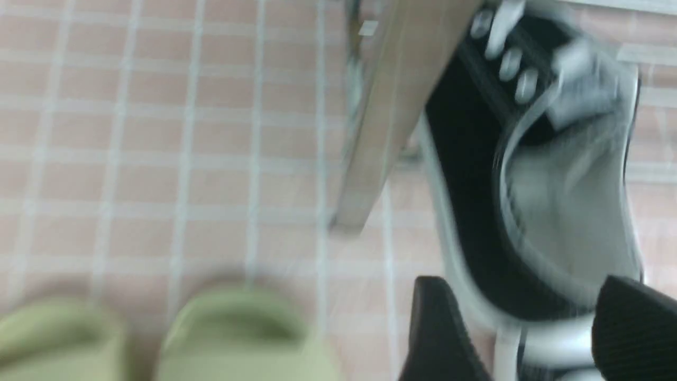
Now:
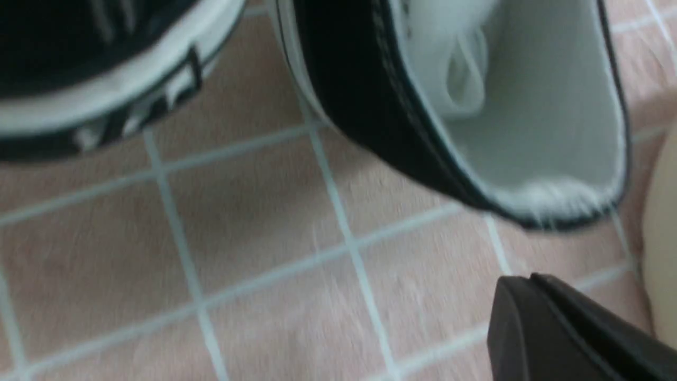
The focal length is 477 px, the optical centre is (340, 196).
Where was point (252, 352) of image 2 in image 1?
out of view
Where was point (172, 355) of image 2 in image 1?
out of view
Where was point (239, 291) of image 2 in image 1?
out of view
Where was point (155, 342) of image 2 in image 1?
out of view
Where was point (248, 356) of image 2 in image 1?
out of view
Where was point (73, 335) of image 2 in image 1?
out of view
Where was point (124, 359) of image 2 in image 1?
out of view
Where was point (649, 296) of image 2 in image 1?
out of view
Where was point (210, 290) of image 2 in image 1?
out of view
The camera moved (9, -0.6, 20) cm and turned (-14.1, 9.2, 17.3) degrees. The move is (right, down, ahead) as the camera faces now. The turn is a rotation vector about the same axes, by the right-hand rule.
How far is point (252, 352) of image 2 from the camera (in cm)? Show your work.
Same point in image 1: out of view, so can't triangulate
Depth ≈ 14.1 cm
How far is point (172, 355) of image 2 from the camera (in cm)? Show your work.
Same point in image 1: out of view, so can't triangulate
Depth ≈ 13.7 cm
